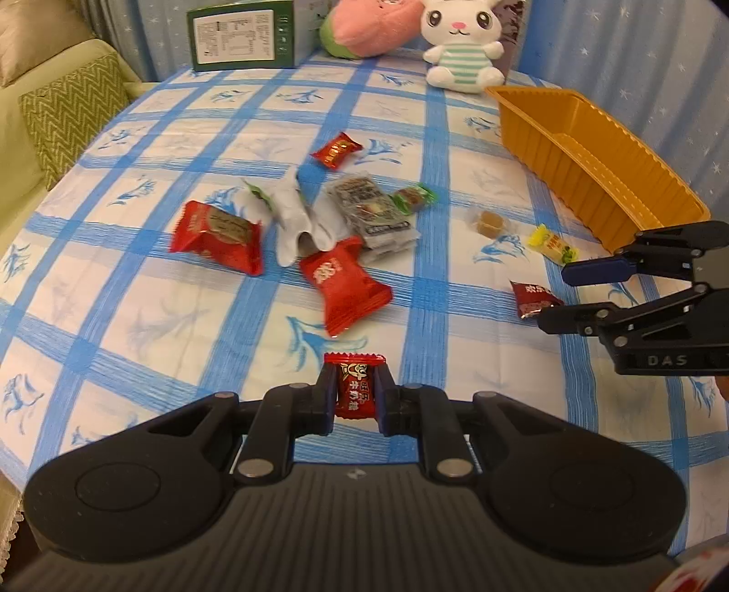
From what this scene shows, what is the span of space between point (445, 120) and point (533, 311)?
0.285 meters

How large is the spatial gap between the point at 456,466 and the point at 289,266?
0.661 ft

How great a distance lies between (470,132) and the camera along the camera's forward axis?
1.212ft

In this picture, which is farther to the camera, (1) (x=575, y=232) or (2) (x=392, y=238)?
(1) (x=575, y=232)

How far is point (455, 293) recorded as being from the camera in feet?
0.774

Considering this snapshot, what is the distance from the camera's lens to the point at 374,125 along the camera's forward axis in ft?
1.189

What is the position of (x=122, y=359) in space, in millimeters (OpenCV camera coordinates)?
(-160, 48, 190)

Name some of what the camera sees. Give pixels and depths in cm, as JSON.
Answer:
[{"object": "gold tray", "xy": [592, 182], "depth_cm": 24.3}, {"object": "dark red packet", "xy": [533, 298], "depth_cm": 22.0}, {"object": "small red candy", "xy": [353, 387], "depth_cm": 13.3}, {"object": "worktop", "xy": [137, 319], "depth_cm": 20.9}]

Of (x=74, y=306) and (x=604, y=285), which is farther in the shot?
(x=604, y=285)

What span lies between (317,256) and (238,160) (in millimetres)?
168

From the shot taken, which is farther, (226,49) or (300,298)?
(226,49)

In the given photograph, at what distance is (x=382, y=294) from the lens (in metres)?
0.211

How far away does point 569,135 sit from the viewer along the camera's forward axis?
0.395m

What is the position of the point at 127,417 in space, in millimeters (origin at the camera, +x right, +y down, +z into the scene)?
(-145, 82, 169)

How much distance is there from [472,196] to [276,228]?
7.16 inches

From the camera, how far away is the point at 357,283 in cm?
20.7

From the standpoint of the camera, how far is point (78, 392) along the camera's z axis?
171 millimetres

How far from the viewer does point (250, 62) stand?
1.533ft
